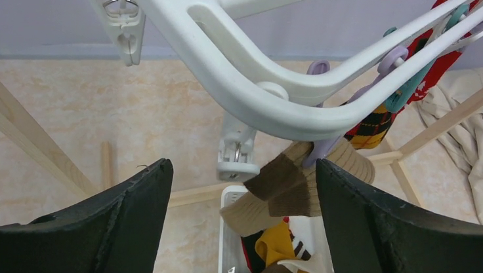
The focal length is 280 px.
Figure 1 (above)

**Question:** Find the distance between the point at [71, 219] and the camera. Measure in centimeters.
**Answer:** 7.2

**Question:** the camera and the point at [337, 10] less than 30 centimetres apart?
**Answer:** no

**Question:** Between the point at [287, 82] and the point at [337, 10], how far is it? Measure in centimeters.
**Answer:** 65.7

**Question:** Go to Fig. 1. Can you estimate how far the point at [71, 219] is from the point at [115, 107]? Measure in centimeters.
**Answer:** 57.9

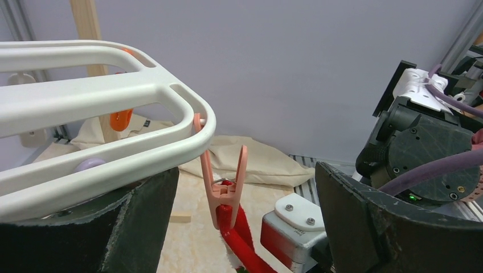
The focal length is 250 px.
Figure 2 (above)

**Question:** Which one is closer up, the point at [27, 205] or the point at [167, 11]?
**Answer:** point at [27, 205]

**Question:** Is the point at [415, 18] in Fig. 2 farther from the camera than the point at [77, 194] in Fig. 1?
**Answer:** yes

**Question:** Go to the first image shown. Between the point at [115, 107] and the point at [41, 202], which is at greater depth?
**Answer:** point at [115, 107]

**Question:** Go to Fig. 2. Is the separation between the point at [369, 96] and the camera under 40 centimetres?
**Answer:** no

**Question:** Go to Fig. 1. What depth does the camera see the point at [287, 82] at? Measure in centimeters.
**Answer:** 10.4

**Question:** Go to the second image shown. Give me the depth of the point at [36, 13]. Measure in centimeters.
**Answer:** 57.3

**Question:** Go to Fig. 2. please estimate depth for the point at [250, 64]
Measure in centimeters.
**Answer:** 64.5

